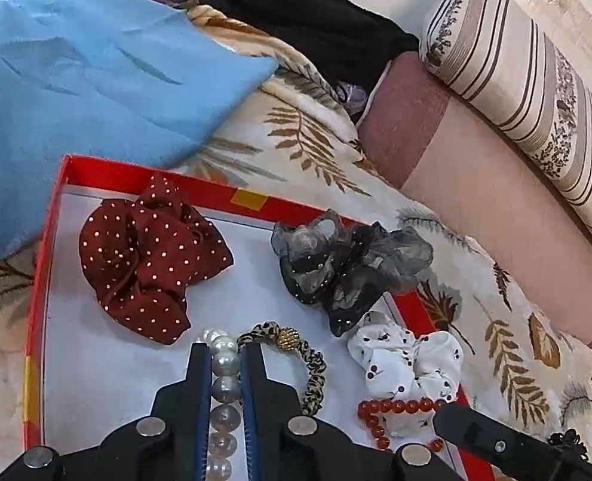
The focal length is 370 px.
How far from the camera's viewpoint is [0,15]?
224 millimetres

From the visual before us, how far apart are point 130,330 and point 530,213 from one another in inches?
25.54

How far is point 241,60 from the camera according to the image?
44.8 centimetres

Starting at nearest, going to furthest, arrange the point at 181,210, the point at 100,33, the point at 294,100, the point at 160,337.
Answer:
the point at 160,337, the point at 181,210, the point at 100,33, the point at 294,100

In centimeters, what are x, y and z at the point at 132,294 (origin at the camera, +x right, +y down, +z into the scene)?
(-6.8, 2.3, 14.3)

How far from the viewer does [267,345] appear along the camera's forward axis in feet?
0.640

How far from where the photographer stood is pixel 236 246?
23.7cm

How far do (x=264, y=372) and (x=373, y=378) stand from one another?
0.400 feet

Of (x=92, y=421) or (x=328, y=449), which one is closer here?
(x=328, y=449)

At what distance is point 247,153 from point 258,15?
0.377m

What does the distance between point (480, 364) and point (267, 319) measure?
0.257 m

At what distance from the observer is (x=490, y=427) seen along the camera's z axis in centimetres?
13.7

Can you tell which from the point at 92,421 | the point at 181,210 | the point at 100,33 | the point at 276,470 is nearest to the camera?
the point at 276,470

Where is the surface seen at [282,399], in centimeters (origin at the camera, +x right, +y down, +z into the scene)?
(-0.2, 4.1, 9.0)

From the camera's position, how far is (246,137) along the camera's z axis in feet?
1.222

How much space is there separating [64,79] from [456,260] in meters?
0.502

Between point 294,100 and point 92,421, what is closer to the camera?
point 92,421

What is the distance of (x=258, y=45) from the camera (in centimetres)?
51.2

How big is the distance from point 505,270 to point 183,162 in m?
0.587

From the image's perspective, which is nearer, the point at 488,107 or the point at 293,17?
the point at 488,107

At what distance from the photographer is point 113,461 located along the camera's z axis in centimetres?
5.9

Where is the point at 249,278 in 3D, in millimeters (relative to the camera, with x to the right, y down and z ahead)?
(-28, 23, 224)

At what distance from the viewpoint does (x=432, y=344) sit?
0.230 metres
